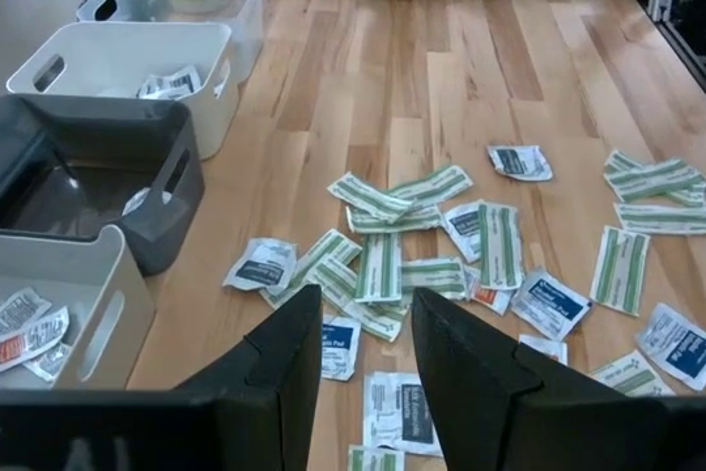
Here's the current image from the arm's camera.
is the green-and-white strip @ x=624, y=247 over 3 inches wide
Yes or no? no
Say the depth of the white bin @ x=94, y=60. 19.2 inches
